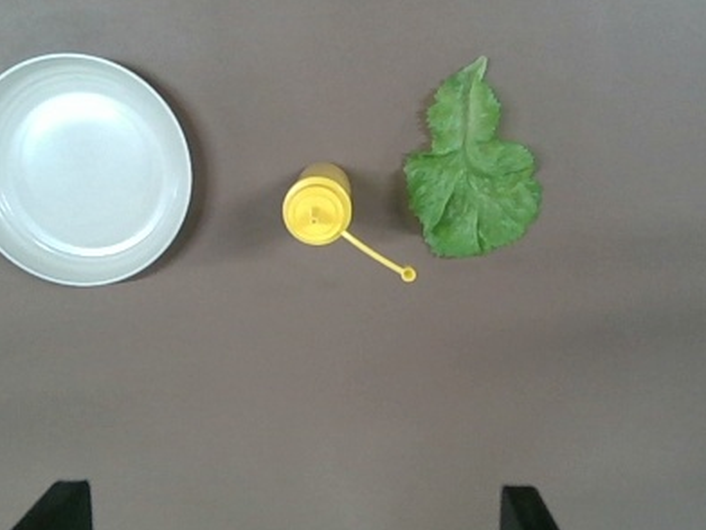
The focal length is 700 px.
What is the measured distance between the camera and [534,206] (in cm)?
61.4

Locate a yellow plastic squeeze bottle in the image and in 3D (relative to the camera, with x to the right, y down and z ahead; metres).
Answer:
[317, 210], at (-0.024, -0.037, 0.470)

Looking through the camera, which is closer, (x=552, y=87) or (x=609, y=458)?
(x=552, y=87)

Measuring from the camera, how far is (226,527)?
0.698 m

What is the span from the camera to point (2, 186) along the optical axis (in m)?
0.603

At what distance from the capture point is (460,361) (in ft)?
2.161

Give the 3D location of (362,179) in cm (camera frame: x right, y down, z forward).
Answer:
(0.9, -7.6, 61.8)

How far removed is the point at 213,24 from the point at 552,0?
0.287 metres

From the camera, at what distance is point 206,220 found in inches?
24.59

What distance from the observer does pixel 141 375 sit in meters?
0.659

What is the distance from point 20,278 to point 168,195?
164mm

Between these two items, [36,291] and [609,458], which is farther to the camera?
[609,458]

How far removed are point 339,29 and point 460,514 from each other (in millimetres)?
475

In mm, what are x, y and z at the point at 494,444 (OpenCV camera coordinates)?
(137, 173, 679)

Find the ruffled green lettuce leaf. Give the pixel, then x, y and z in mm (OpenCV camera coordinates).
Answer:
(470, 172), at (102, -80, 601)

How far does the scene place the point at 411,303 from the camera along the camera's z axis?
2.116ft

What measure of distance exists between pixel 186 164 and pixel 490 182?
10.32 inches

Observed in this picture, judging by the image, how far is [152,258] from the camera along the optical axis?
0.606m

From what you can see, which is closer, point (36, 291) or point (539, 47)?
point (539, 47)
